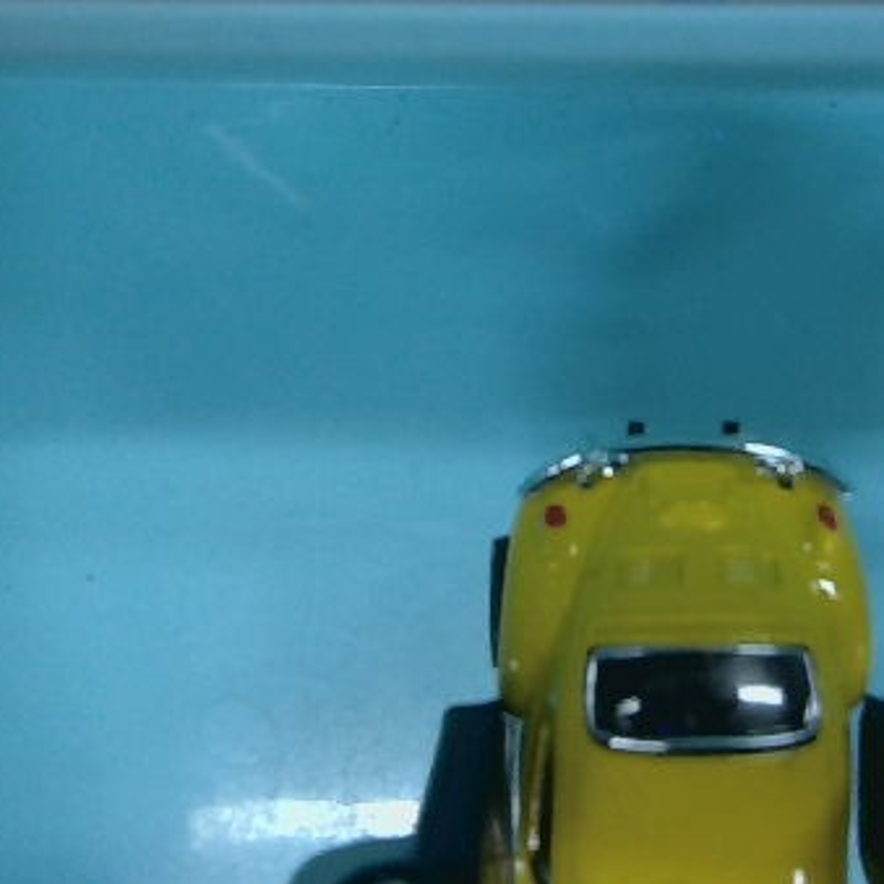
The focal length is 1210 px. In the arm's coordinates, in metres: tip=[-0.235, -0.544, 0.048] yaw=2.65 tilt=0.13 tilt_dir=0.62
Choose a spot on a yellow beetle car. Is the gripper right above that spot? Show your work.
Yellow beetle car: pixel (676, 614)
Spot straight below the gripper: (684, 778)
Gap right in the image ≈ 0.000 m
Gap up in the image ≈ 0.030 m
Image right, in the arm's axes = (cos(yaw), sin(yaw)) = (cos(2.65), sin(2.65)) = (-0.882, 0.472)
Image up, in the arm's axes = (-sin(yaw), cos(yaw)) = (-0.472, -0.882)
Move = gap right × image right + gap up × image up = 0.000 × (-0.882, 0.472) + 0.030 × (-0.472, -0.882) = (-0.014, -0.026) m
New position = tip + move = (-0.235, -0.544) + (-0.014, -0.026) = (-0.249, -0.570) m
Length of the move = √((-0.014)² + (-0.026)²) = 0.030 m
Lined up (within 0.02 m)? 0.030 ≥ 0.02, so no
